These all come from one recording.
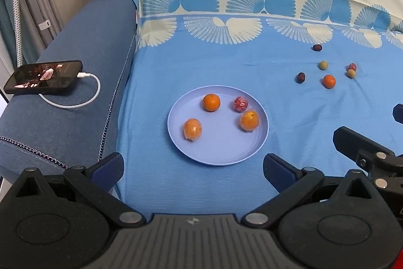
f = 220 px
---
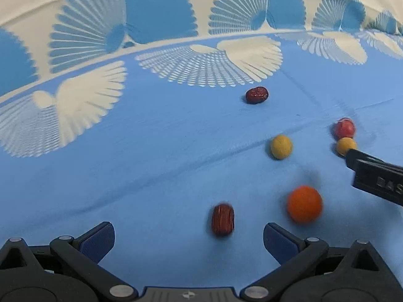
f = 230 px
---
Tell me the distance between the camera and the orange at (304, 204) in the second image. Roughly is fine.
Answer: About 20 centimetres.
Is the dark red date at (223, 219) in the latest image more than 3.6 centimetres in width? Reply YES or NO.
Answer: NO.
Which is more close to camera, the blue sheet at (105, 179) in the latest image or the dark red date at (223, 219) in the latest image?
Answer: The dark red date, it seems.
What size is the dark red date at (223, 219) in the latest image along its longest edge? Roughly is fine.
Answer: Looks like 3 centimetres.
